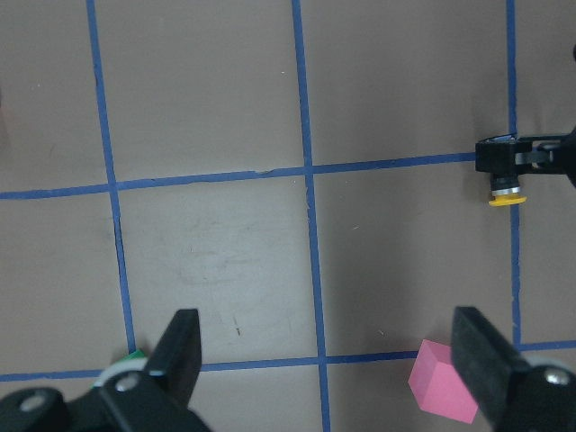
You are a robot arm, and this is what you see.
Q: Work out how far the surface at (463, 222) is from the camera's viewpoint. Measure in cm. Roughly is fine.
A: Approximately 50 cm.
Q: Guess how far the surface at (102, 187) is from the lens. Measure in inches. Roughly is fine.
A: Around 20 in.
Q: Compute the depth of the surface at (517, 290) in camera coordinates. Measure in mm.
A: Roughly 504 mm from the viewpoint.
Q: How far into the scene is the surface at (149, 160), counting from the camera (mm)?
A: The camera is 501 mm from the surface at (149, 160).
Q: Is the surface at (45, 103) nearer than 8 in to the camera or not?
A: no
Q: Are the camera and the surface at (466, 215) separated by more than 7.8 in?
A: yes
